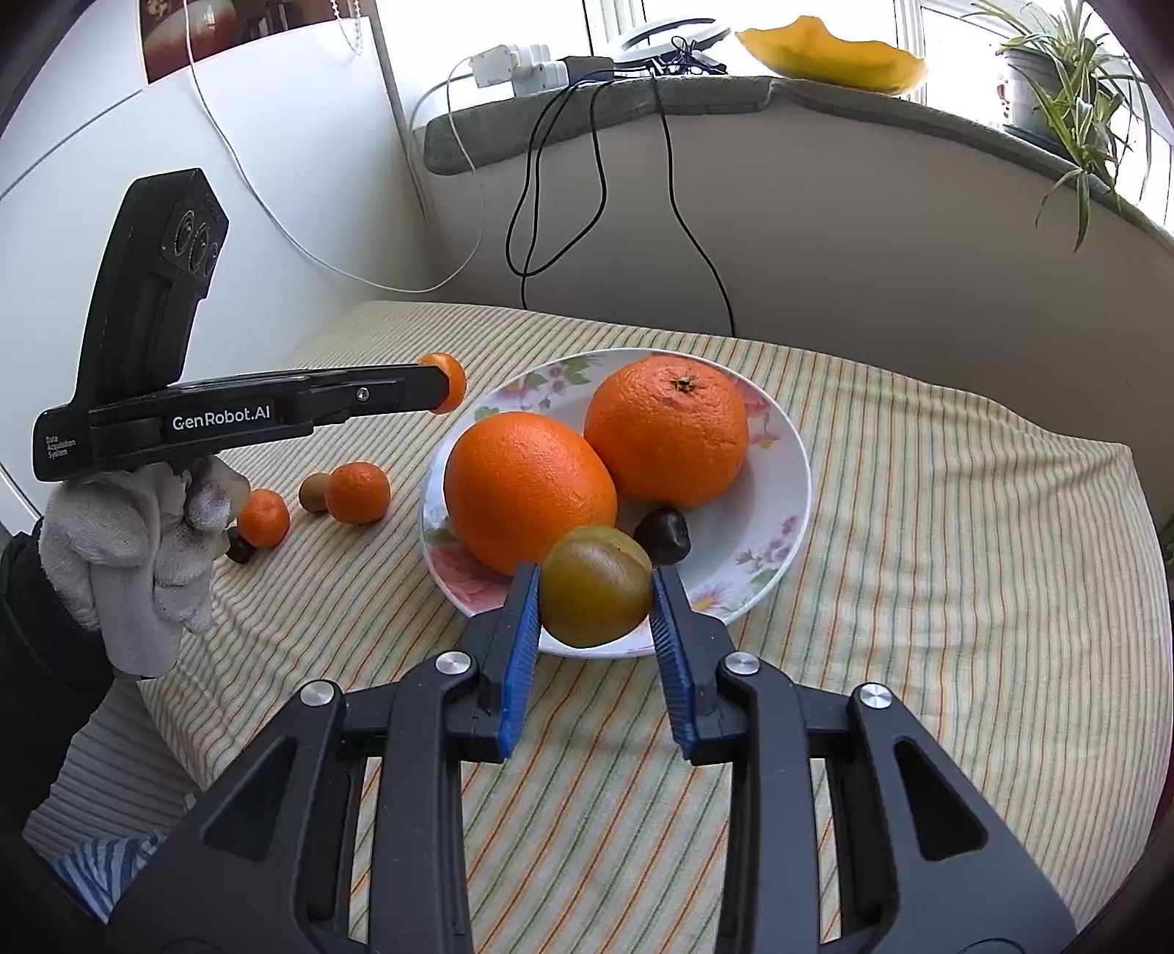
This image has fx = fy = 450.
[request] The arm sets a ruler down so it separates the brown kiwi from the round brownish-green fruit at (596, 585). Which side of the ruler is the round brownish-green fruit at (596, 585) on in the image, left or right?
[reply] right
[request] Which way should the brown kiwi slide to get closer to the centre of the photo, left or right?
[reply] right
[request] For the brown kiwi and the round brownish-green fruit at (596, 585) to be equally far from the camera by moving only the brown kiwi, should the brown kiwi go toward the camera or away from the camera?
[reply] toward the camera
